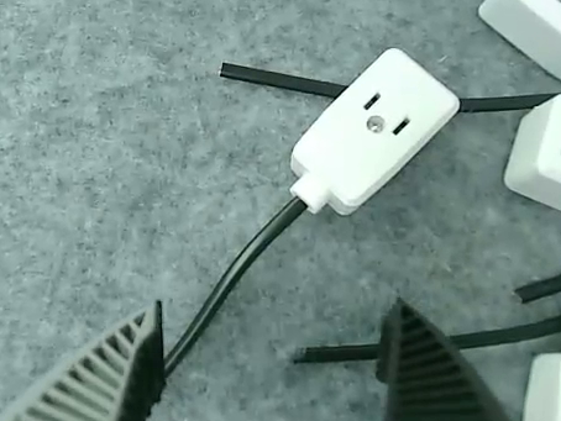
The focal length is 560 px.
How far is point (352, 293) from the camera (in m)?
0.167
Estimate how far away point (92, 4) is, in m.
0.179
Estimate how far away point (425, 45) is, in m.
0.183
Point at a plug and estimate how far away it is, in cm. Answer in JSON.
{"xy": [372, 130], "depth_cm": 15.3}
